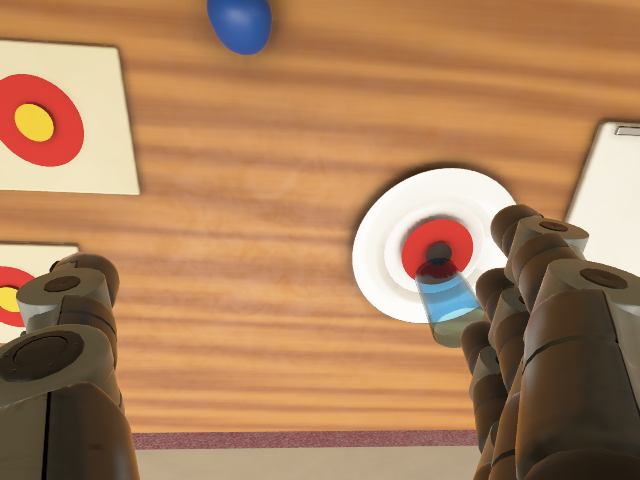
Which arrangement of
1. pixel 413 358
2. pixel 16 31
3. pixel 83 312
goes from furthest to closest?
pixel 413 358, pixel 16 31, pixel 83 312

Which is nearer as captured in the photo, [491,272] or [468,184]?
[491,272]

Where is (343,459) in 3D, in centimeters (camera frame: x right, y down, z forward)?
(9.8, 91.5, 145.6)

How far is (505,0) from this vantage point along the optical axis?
0.417 metres

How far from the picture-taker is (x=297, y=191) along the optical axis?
19.60 inches

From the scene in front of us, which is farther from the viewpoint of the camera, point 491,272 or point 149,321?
point 149,321

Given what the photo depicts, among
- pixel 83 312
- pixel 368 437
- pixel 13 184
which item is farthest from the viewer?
pixel 368 437

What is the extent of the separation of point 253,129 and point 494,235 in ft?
1.248

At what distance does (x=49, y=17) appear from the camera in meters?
0.400

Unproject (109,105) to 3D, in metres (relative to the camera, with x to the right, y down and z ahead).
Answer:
(-0.261, -0.167, 0.433)

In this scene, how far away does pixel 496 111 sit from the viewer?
1.536ft

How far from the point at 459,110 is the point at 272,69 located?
250 mm

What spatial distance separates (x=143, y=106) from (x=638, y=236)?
741mm

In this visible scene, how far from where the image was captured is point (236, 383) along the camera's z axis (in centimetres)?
63.7

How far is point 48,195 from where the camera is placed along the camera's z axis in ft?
1.579

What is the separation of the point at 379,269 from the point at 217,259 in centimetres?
25.0

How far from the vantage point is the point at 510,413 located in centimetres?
9.1

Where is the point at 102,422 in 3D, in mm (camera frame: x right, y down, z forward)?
(-47, 40, 76)

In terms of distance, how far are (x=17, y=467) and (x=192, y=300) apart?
0.524 metres

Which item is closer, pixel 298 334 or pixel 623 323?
pixel 623 323

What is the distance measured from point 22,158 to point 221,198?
253mm

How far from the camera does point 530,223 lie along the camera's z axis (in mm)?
124

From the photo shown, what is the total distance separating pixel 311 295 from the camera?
0.570 m
